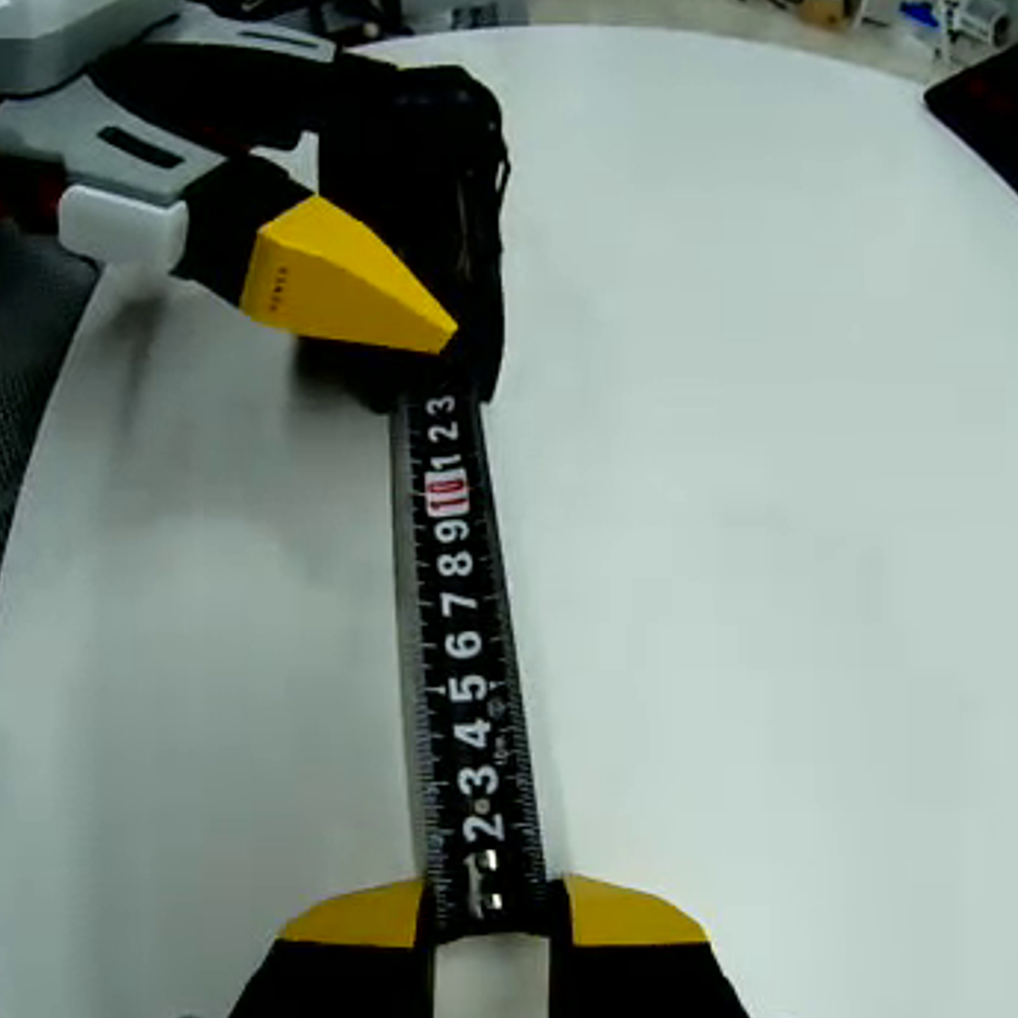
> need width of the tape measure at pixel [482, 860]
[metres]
0.023 m
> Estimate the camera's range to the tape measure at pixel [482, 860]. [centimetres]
10.9 cm
